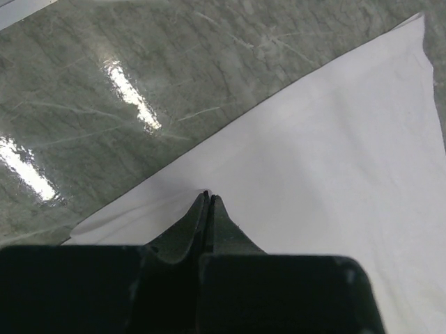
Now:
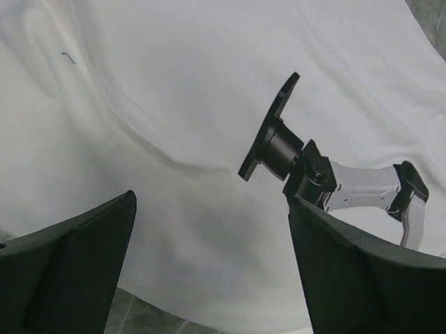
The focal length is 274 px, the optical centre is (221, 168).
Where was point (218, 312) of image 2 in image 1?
out of view
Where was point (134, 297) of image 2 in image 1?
out of view
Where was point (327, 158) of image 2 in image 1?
out of view
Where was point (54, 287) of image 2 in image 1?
on the gripper
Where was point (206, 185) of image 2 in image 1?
out of view
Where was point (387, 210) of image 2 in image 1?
out of view
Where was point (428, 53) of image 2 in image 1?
out of view
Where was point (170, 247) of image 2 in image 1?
out of view
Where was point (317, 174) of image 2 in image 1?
out of view
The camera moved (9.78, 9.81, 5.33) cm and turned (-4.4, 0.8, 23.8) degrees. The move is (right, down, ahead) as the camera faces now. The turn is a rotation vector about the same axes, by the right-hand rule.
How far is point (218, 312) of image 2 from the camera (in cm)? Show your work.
Same point in image 1: out of view, so can't triangulate
Depth ~ 21.2 cm
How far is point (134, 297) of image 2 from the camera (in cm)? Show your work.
Same point in image 1: out of view, so can't triangulate
Depth ~ 18.4 cm
